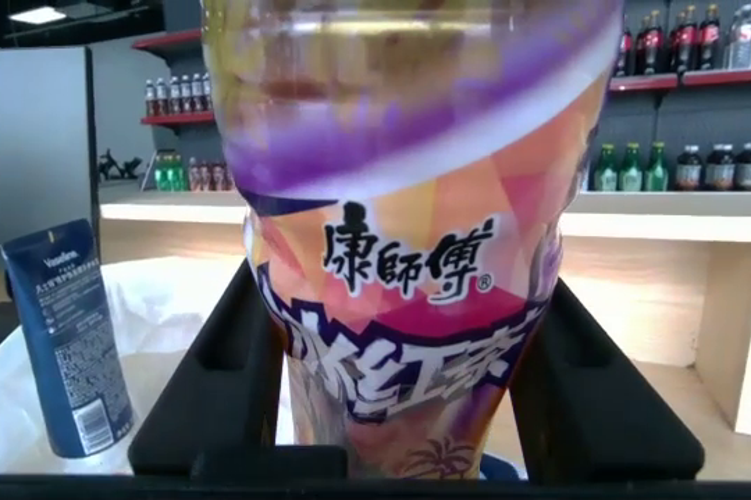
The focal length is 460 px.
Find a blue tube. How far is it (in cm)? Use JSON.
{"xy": [67, 340], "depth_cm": 32.2}
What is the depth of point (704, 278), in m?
0.438
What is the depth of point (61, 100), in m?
0.568
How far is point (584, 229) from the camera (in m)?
0.383
